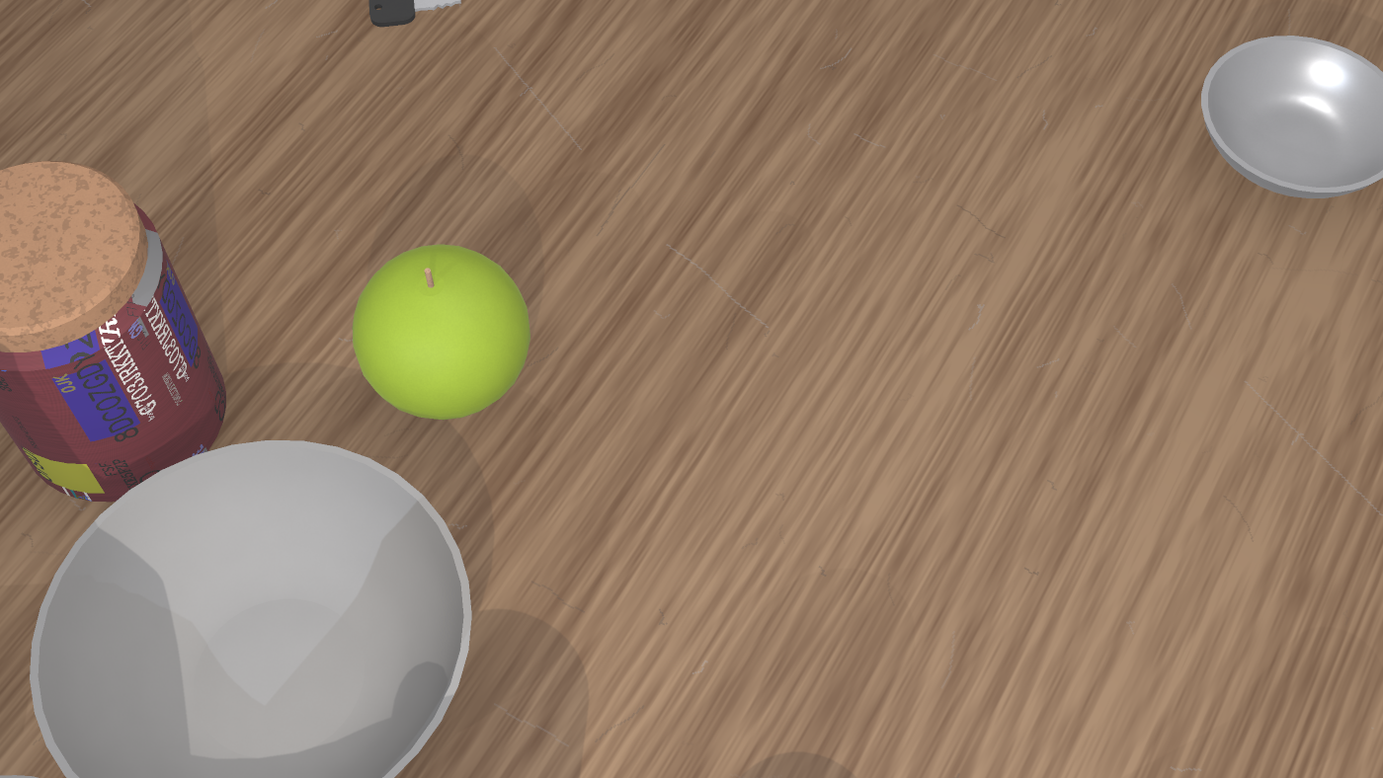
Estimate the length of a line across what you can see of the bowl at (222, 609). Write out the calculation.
Real span ≈ 15.9 cm
Opposite edges: (40, 609), (470, 609)
Apparent span = 470 − 40 = 430 px
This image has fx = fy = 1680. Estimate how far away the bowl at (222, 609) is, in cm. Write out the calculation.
Distance from the camera = focal length × real span ÷ apparent span = 1680 × 15.9 ÷ 430 = 62.1 cm
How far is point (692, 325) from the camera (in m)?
0.747
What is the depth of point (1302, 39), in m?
0.799
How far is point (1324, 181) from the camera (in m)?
0.783
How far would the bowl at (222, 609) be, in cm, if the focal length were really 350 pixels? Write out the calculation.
Distance from the camera = focal length × real span ÷ apparent span = 350 × 15.9 ÷ 430 = 12.9 cm
